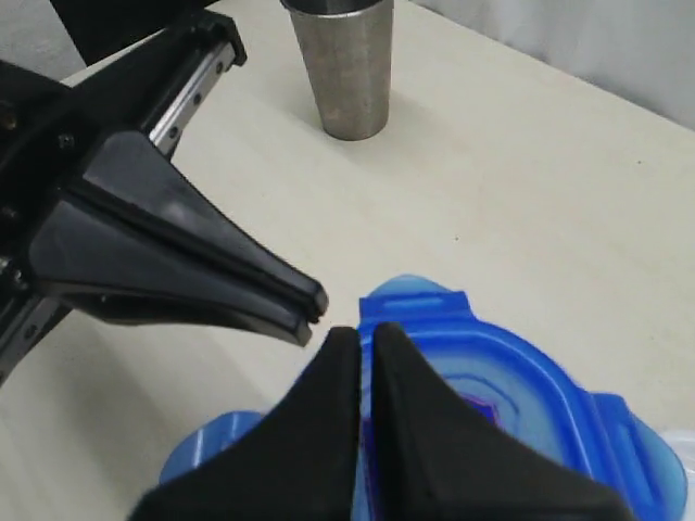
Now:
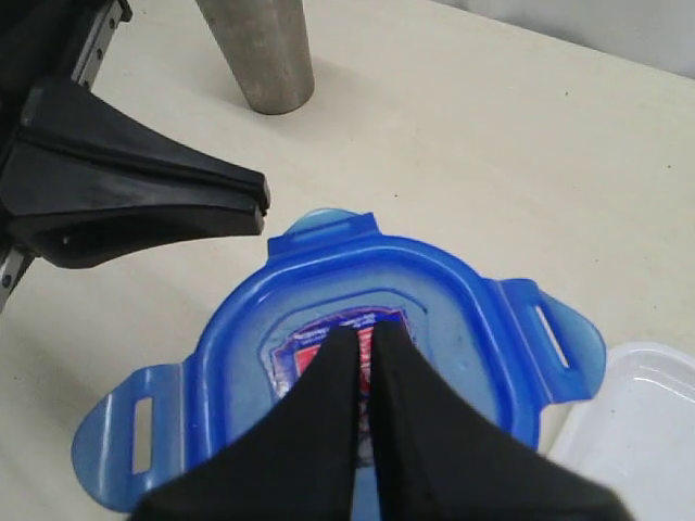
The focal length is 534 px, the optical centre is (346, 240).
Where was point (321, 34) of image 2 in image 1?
[400, 67]
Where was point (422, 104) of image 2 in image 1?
[492, 151]
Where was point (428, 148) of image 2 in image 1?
[493, 195]
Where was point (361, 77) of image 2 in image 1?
[434, 115]
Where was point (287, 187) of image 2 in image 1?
[351, 213]
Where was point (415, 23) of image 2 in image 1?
[493, 68]
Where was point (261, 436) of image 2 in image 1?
on the gripper
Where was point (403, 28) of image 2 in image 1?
[480, 72]
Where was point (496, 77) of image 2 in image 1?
[568, 134]
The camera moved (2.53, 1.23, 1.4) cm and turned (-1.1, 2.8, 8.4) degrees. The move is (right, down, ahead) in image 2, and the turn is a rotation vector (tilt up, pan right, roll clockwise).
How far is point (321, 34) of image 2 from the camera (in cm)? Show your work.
Match in image 1: (400, 67)
Lens distortion: small
Without the rotation = (400, 67) rotated by (1.1, -2.8, -8.4) degrees = (347, 52)
Disparity in x = 347 - 321 = 26 px
Pixels from centre = 347 - 346 = 1 px
Depth = (focal length * move right - pixels from centre * move ahead) / disparity = (534 * 2.53 - 1 * 1.4) / 26 = (1351.02 - 1.4) / 26 = 1349.62 / 26 = 51.9 cm
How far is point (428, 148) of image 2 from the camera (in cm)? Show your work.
Match in image 1: (493, 195)
Lens distortion: small
Without the rotation = (493, 195) rotated by (1.1, -2.8, -8.4) degrees = (457, 166)
Disparity in x = 457 - 428 = 29 px
Pixels from centre = 457 - 346 = 111 px
Depth = (focal length * move right - pixels from centre * move ahead) / disparity = (534 * 2.53 - 111 * 1.4) / 29 = (1351.02 - 155.4) / 29 = 1195.62 / 29 = 41.2 cm
